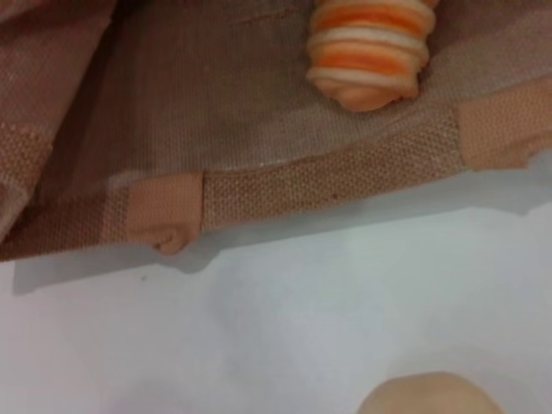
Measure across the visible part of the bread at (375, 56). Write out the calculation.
Real size ≈ 5.5 cm
Opposite edges: (309, 56), (429, 56)
Size in the image = 429 − 309 = 120 px
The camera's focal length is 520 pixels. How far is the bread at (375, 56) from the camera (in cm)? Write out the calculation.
Depth = focal length × real size / size in the image = 520 × 5.5 / 120 = 23.8 cm
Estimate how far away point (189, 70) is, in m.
0.293
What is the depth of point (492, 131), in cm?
21.1
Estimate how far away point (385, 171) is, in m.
0.232
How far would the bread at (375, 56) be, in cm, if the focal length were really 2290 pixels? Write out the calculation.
Depth = focal length × real size / size in the image = 2290 × 5.5 / 120 = 105.0 cm
